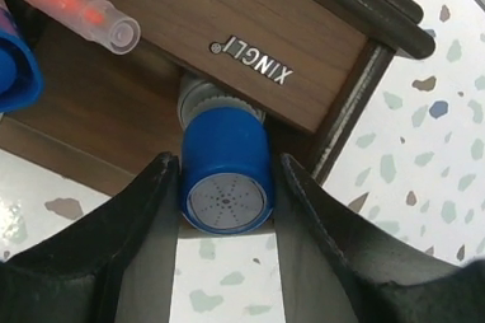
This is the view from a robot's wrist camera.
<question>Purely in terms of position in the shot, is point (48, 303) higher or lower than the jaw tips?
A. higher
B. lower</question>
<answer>B</answer>
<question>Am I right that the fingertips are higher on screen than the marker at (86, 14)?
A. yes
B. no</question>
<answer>B</answer>
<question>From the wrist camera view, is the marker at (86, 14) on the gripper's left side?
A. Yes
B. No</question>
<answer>A</answer>
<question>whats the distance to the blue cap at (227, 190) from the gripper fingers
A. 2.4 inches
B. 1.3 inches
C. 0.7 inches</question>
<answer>C</answer>
